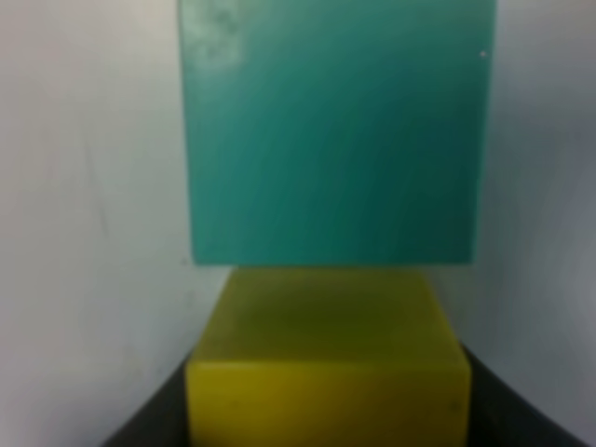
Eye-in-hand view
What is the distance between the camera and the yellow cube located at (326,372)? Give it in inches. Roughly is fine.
4 inches
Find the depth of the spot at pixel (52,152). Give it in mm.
116 millimeters
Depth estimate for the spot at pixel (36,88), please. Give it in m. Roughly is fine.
0.11 meters
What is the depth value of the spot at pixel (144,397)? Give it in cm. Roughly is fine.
11 centimeters
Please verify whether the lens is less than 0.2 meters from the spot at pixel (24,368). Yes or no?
yes
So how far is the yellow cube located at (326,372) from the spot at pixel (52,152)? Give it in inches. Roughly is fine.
3 inches
